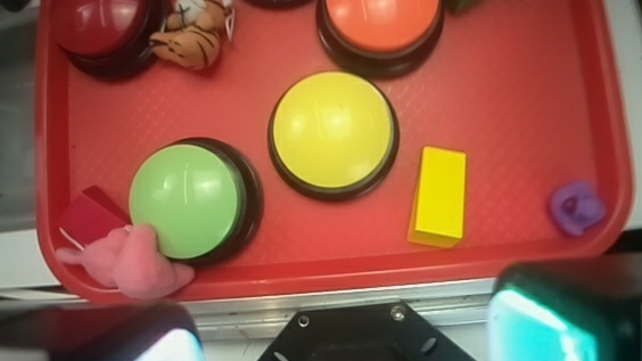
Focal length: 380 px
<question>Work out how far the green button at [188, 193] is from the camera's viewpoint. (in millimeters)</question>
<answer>225</answer>
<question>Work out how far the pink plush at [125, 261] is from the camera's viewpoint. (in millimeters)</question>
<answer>215</answer>
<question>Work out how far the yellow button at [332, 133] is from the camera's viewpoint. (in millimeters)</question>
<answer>226</answer>
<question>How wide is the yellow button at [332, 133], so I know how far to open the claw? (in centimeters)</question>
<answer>7.9</answer>
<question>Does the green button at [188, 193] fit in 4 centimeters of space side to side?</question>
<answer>no</answer>
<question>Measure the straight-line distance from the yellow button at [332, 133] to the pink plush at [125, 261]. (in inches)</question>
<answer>5.6</answer>
